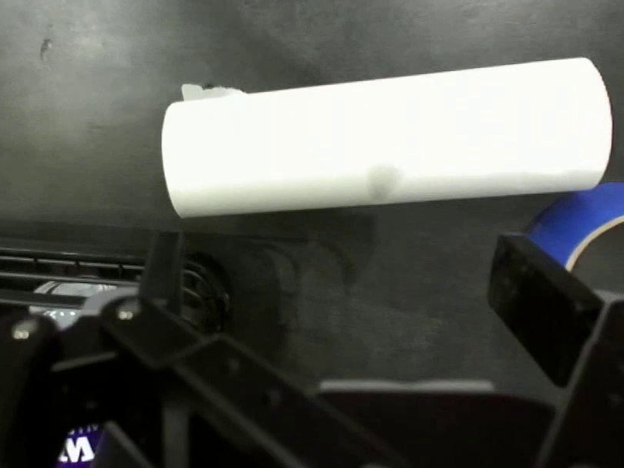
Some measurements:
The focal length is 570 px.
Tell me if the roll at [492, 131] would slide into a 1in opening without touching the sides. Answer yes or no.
no
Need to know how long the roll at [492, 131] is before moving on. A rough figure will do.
Estimated 21cm.
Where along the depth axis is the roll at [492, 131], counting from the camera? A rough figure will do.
Its depth is about 26cm.
